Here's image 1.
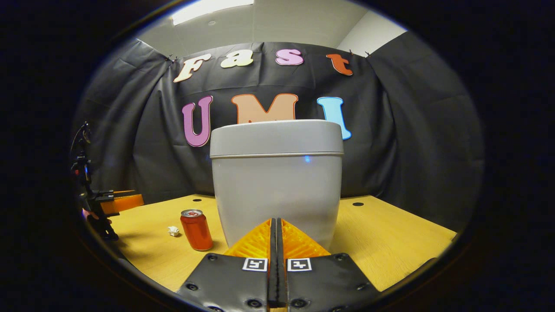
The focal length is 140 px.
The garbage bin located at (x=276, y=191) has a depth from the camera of 16.2 cm.
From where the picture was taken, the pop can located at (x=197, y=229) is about 22.4 cm away.
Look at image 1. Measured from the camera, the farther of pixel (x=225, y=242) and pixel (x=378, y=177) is pixel (x=378, y=177).
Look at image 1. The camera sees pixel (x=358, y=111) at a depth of 66.9 cm.
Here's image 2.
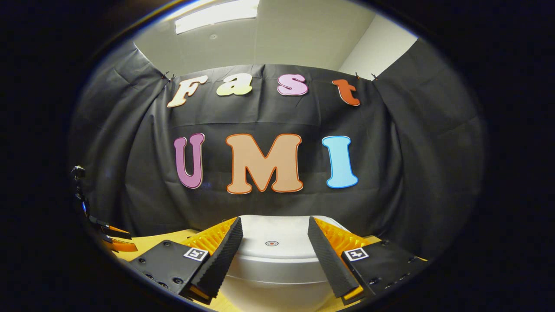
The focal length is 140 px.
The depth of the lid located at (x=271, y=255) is 10.2 cm.
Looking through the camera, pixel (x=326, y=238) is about 9.4 cm away.
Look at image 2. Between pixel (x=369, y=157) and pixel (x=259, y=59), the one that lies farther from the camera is pixel (x=259, y=59).
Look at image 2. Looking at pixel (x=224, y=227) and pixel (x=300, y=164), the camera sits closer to pixel (x=224, y=227).
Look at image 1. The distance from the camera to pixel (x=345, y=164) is 66.0 cm.
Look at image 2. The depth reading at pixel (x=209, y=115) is 63.7 cm.
